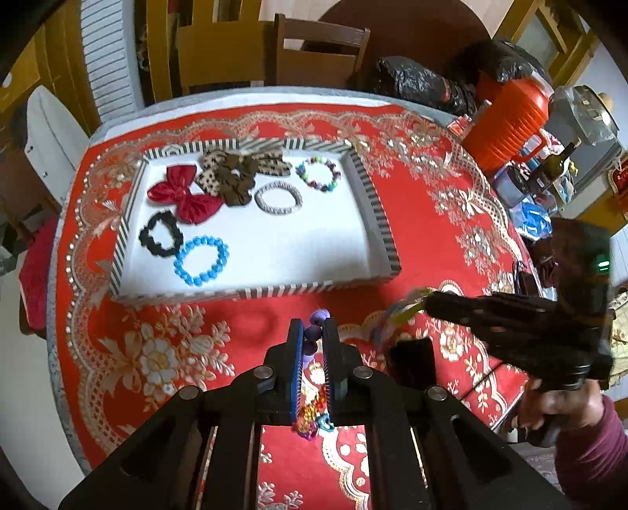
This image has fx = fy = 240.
depth from camera for the point at 486,292
Answer: About 339 millimeters
Say the depth of the point at 362,356.
Answer: About 254 millimeters
Work out which of the point at 385,252 and the point at 251,326 is closer to the camera.
Answer: The point at 251,326
Checking: how far is the point at 220,324 from my camera right now?
Answer: About 236 millimeters
need distance the point at 251,326 to the point at 385,252
Answer: About 183 millimeters
